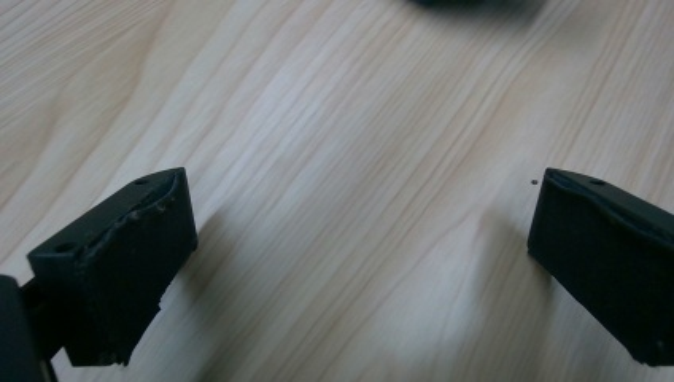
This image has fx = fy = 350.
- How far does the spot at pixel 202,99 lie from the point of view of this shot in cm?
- 11 cm
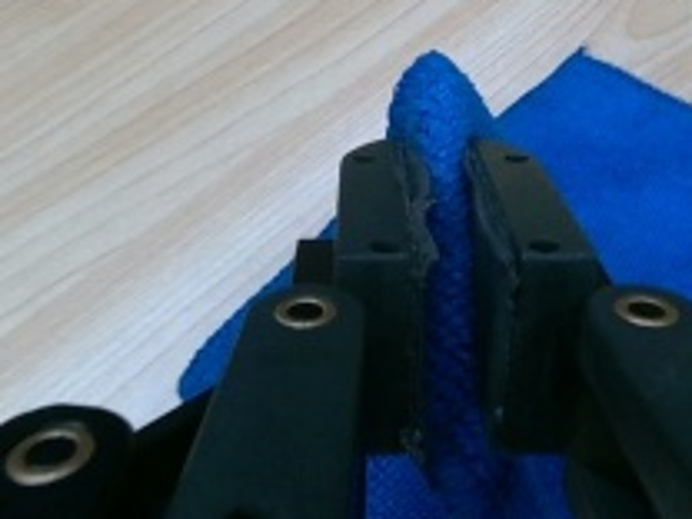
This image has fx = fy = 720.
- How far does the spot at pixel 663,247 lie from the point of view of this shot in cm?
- 17 cm
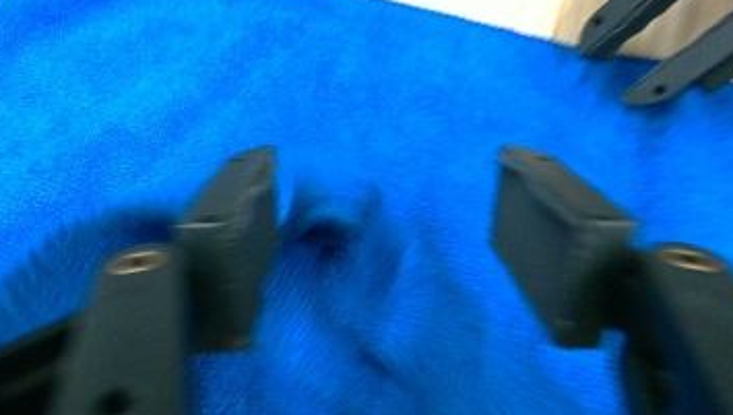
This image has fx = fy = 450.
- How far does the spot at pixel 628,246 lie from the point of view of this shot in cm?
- 7 cm
